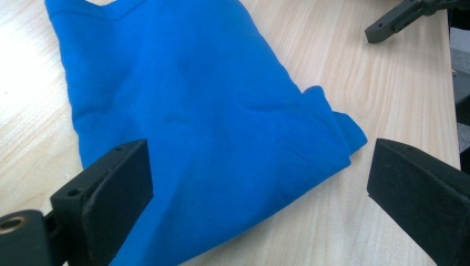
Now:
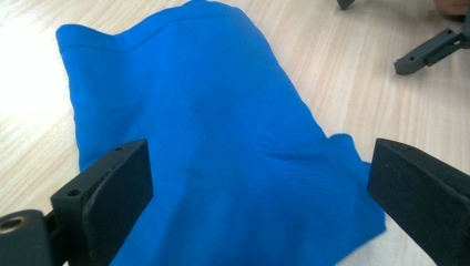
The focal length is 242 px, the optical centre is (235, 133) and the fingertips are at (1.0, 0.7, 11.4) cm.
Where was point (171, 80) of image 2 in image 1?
[157, 44]
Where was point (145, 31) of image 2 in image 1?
[133, 2]
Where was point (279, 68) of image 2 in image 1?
[259, 34]
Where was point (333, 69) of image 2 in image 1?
[310, 38]
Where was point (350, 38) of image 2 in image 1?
[327, 11]
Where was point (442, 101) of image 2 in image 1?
[409, 65]
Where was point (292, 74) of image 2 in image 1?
[272, 42]
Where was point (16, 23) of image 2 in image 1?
out of view
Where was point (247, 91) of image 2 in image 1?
[229, 54]
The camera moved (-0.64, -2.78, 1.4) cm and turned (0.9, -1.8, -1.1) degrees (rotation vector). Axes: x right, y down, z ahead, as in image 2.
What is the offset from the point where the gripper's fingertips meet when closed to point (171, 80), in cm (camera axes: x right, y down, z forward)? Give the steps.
Match in image 1: (157, 44)
Lens distortion: small
Without the rotation = (157, 44) rotated by (-0.9, 1.8, 1.1) degrees = (167, 48)
Parallax in y = 48 − 80 = -32 px
Pixels from centre = 48 − 133 = -85 px
Depth = (focal length × move down − pixels from centre × move ahead) / parallax = (242 × (-2.78) − (-85) × 1.4) / (-32) = (-672.76 − (-119)) / (-32) = -553.76 / (-32) = 17.3 cm
Right of the camera = (x − centre x) × depth / focal length = (171 − 235) × 17.3 / 242 = -4.6 cm
Down from the camera = (y − centre y) × depth / focal length = (80 − 133) × 17.3 / 242 = -3.8 cm
Offset = (right, down, depth) − fingertips = (-4.6, -3.8, 17.3) − (1.0, 0.7, 11.4) = (-5.6, -4.5, 5.9) cm
Would the fingertips close on that exact spot? no
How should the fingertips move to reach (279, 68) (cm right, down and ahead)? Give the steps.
Match in image 1: (259, 34)
Lens distortion: small
Without the rotation = (259, 34) rotated by (-0.9, 1.8, 1.1) degrees = (268, 39)
Parallax in y = 39 − 68 = -29 px
Pixels from centre = 39 − 133 = -94 px
Depth = (focal length × move down − pixels from centre × move ahead) / parallax = (242 × (-2.78) − (-94) × 1.4) / (-29) = (-672.76 − (-131.6)) / (-29) = -541.16 / (-29) = 18.7 cm
Right of the camera = (x − centre x) × depth / focal length = (279 − 235) × 18.7 / 242 = 3.4 cm
Down from the camera = (y − centre y) × depth / focal length = (68 − 133) × 18.7 / 242 = -5.0 cm
Offset = (right, down, depth) − fingertips = (3.4, -5.0, 18.7) − (1.0, 0.7, 11.4) = (2.4, -5.7, 7.3) cm
Would the fingertips close on that exact spot? no
